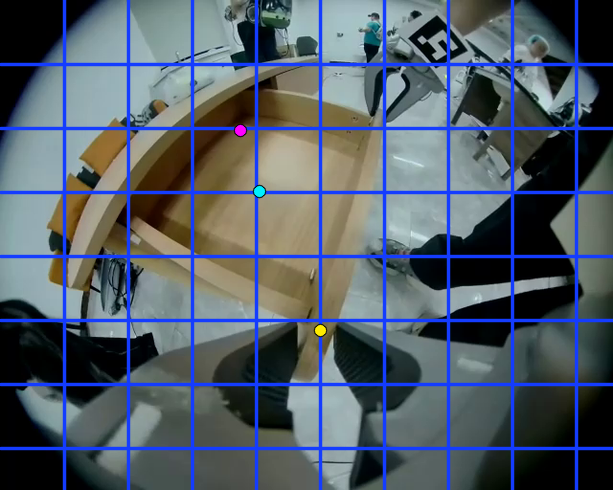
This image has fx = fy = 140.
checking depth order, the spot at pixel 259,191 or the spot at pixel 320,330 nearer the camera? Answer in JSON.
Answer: {"answer": "spot at pixel 320,330"}
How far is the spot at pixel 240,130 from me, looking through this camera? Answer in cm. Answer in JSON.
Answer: {"answer_cm": 22.2}
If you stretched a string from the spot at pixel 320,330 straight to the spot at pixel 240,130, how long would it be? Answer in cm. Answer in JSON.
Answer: {"answer_cm": 35.5}
